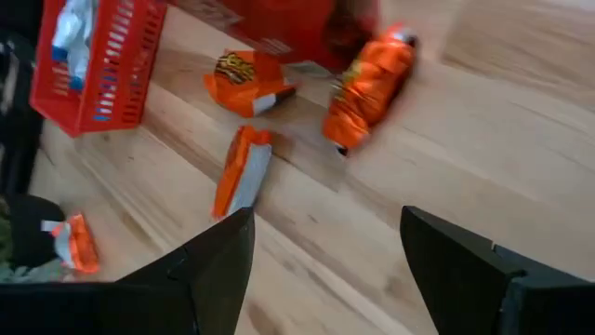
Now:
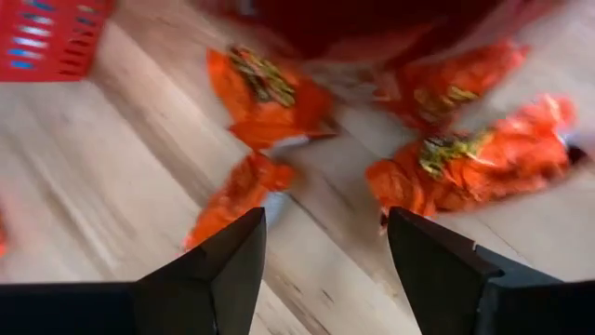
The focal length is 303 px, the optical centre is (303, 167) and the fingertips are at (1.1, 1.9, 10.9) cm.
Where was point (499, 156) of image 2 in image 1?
[373, 67]
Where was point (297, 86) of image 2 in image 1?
[253, 60]
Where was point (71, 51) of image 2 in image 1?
[129, 106]
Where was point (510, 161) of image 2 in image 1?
[379, 66]
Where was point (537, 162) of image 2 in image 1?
[393, 59]
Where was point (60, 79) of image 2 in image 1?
[124, 127]
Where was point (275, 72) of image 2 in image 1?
[241, 61]
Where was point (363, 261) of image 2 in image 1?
[335, 186]
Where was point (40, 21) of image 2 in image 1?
[111, 89]
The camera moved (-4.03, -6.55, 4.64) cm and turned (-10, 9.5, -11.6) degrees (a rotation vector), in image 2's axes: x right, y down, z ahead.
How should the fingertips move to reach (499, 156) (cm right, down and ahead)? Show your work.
In image 1: (373, 67)
Lens distortion: small
Without the rotation = (373, 67) rotated by (10, -9.5, 11.6) degrees = (350, 21)
Disparity in x = 350 - 499 = -149 px
Pixels from centre = 350 - 303 = 47 px
Depth = (focal length · move right - pixels from centre · move ahead) / disparity = (303 · (-4.03) - 47 · 4.64) / (-149) = (-1221.09 - 218.08) / (-149) = -1439.17 / (-149) = 9.7 cm
Right of the camera = (x - centre x) · depth / focal length = (499 - 303) · 9.7 / 303 = 6.3 cm
Down from the camera = (y - centre y) · depth / focal length = (156 - 167) · 9.7 / 303 = -0.4 cm
Offset = (right, down, depth) - fingertips = (6.3, -0.4, 9.7) - (1.1, 1.9, 10.9) = (5.2, -2.3, -1.2) cm
If I closed now, would that point be between the fingertips? no
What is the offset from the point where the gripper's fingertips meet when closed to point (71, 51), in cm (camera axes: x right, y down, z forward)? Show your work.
In image 1: (129, 106)
Lens distortion: small
Without the rotation = (129, 106) rotated by (10, -9.5, 11.6) degrees = (65, -10)
Disparity in y = -10 - 51 = -61 px
Pixels from centre = -10 - 167 = -177 px
Depth = (focal length · move down - pixels from centre · move ahead) / disparity = (303 · (-6.55) - (-177) · 4.64) / (-61) = (-1984.65 - (-821.28)) / (-61) = -1163.37 / (-61) = 19.1 cm
Right of the camera ≈ -14.9 cm
Down from the camera ≈ -7.4 cm
Offset = (right, down, depth) - fingertips = (-14.9, -7.4, 19.1) - (1.1, 1.9, 10.9) = (-16.0, -9.3, 8.2) cm
If I closed now, would that point be between the fingertips? no
